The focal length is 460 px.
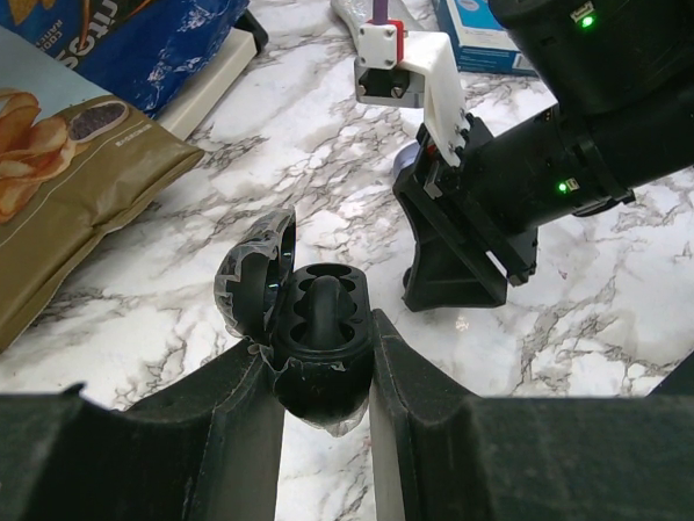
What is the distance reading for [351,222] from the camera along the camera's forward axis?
1.313 feet

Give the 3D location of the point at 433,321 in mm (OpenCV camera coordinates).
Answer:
(68, 48, 356)

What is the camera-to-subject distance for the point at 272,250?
4.06 inches

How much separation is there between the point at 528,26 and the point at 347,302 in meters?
0.124

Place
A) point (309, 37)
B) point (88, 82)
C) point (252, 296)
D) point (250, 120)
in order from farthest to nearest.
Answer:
point (309, 37), point (250, 120), point (88, 82), point (252, 296)

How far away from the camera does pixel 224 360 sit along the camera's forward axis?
9.9 cm

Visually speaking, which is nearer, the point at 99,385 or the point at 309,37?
the point at 99,385

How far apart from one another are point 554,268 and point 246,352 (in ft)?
1.164

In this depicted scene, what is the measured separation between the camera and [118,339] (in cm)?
32.6

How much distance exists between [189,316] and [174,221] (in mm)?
91

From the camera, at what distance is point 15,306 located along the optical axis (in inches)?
11.46

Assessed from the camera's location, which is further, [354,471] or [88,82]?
[88,82]

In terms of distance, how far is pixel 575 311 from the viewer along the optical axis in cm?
37.3

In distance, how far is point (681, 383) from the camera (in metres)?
0.349

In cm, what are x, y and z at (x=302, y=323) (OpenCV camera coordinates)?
(-1.1, 1.6, 11.3)

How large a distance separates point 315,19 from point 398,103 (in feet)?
1.293

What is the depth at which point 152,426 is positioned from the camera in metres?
0.045

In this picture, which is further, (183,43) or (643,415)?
(183,43)

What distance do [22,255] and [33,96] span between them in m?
0.133

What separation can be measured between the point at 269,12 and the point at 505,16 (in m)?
0.471

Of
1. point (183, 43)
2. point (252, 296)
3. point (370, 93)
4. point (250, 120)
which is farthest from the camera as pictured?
point (250, 120)

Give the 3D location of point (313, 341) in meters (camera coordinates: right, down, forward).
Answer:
(-0.008, 0.019, 0.106)

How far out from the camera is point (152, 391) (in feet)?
1.014
